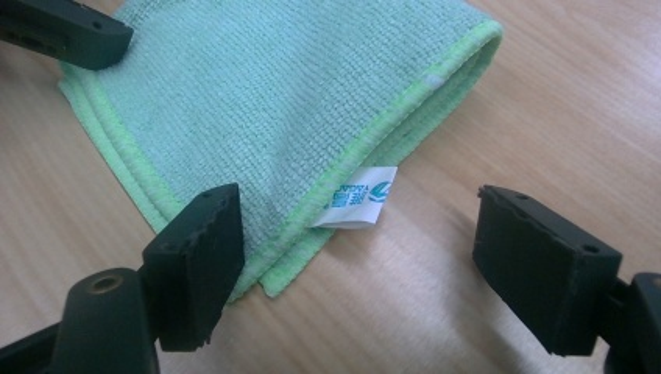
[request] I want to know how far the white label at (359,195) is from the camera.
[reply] 0.089 m
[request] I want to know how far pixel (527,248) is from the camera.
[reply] 0.071 m
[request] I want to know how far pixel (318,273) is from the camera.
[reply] 0.103 m
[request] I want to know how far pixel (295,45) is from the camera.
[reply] 0.102 m
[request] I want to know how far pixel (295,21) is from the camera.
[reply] 0.105 m
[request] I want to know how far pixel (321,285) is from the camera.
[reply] 0.102 m
